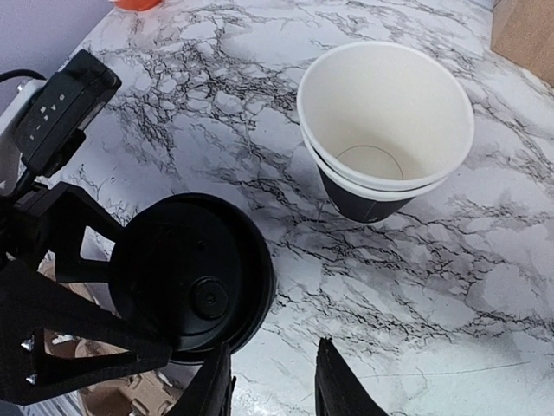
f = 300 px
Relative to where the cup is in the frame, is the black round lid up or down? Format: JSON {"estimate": "down"}
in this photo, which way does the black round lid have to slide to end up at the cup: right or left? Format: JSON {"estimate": "right"}
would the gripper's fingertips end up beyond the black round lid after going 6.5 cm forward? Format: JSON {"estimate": true}
